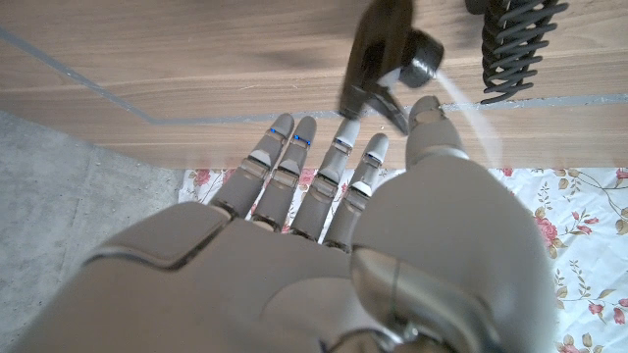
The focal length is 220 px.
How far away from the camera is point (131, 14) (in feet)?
0.58

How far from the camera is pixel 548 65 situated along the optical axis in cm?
20.8

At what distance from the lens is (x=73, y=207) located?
431mm

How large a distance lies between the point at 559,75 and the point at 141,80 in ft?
1.49

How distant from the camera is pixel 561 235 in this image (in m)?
0.47

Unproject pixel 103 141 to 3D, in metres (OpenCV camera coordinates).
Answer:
(-0.436, -0.080, 0.443)

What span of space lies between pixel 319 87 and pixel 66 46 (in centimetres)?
25.2

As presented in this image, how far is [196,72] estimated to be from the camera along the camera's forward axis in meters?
0.24

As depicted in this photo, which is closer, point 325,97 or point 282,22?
point 282,22

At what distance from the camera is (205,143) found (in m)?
0.43

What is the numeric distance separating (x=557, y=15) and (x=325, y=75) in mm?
185

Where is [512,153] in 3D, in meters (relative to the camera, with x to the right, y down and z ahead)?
(0.369, -0.053, 0.412)

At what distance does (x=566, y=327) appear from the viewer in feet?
1.46

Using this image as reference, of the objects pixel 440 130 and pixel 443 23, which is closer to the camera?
pixel 440 130

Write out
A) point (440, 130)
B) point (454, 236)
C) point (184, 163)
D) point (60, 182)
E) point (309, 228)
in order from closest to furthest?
point (454, 236), point (440, 130), point (309, 228), point (60, 182), point (184, 163)

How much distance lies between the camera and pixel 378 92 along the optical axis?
12.5 cm

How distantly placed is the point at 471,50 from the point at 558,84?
126 mm

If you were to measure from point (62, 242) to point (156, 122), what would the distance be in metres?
0.31

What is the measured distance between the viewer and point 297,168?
12.9 centimetres

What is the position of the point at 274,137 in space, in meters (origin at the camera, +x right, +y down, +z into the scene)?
(-0.026, -0.026, 0.131)

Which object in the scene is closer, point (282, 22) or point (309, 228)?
point (309, 228)

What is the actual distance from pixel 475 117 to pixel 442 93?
0.09 meters

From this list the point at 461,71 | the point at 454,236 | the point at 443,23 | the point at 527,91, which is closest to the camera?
the point at 454,236
